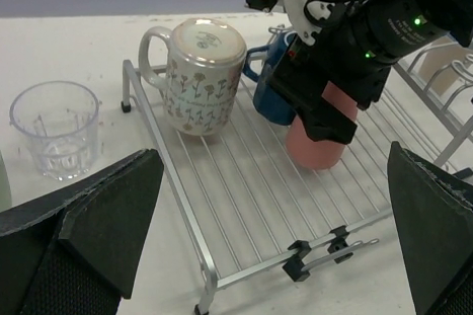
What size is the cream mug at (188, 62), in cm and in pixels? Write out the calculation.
True size ~ 13.6 cm
Edges: (173, 127), (200, 18)
Apparent size = sqrt((200 - 173)**2 + (127 - 18)**2) = 112 px
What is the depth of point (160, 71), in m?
0.524
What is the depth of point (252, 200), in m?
0.500
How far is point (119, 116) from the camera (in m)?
0.537
